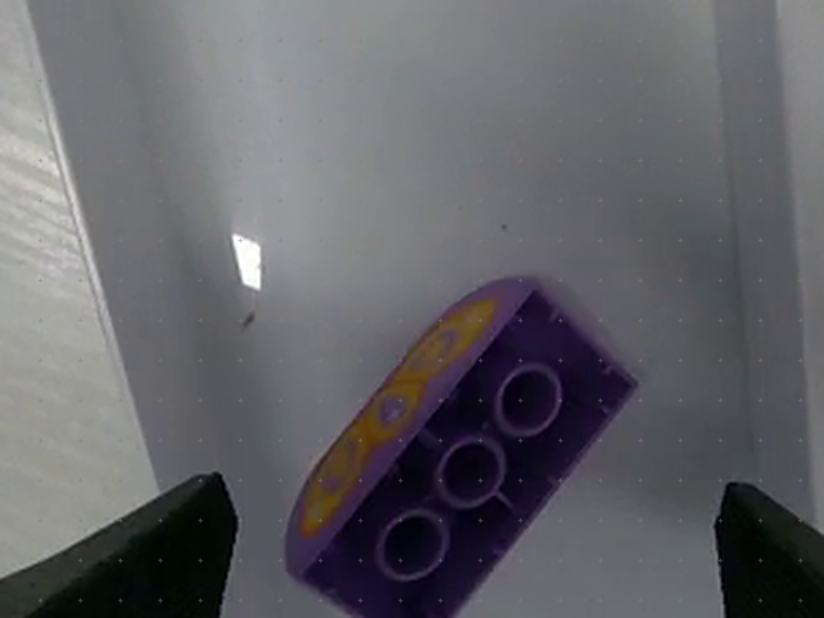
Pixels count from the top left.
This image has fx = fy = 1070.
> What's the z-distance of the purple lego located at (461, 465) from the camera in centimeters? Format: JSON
{"value_cm": 17.7}
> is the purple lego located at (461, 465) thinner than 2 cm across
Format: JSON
{"value": false}
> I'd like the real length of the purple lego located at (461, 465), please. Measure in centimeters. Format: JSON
{"value_cm": 6.2}
